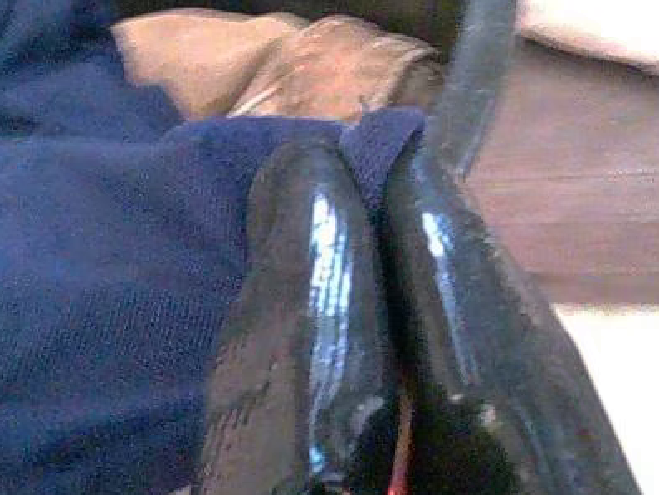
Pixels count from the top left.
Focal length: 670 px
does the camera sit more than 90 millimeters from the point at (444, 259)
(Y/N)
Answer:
N.
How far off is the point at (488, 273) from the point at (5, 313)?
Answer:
75 millimeters.
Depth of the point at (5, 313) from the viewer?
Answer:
101 millimeters.
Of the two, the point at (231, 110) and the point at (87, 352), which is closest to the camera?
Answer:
The point at (87, 352).
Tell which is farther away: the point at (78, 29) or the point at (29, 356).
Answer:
The point at (78, 29).
